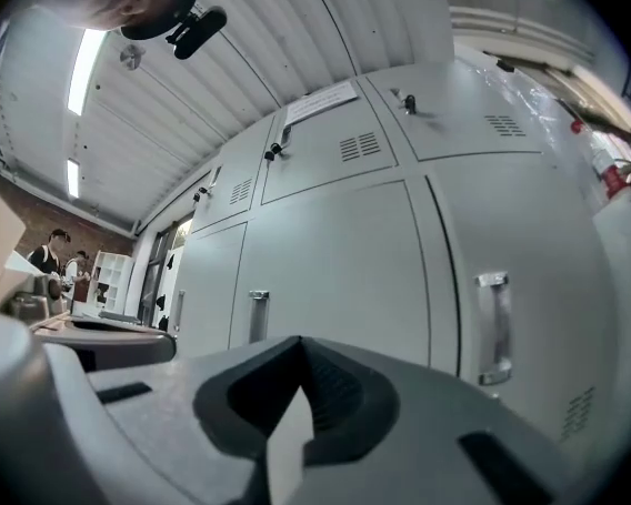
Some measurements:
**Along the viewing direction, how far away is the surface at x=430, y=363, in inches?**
It's 5.3 inches away.

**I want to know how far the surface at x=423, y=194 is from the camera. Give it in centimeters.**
19.4 centimeters or so.

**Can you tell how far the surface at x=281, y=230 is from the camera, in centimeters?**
Looks like 27.5 centimeters.

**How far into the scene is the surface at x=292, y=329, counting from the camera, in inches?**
About 8.2 inches.

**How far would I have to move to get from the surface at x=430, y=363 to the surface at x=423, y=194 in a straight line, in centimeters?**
I'd say 19.8 centimeters.

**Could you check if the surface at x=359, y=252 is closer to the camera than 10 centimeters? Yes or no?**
no

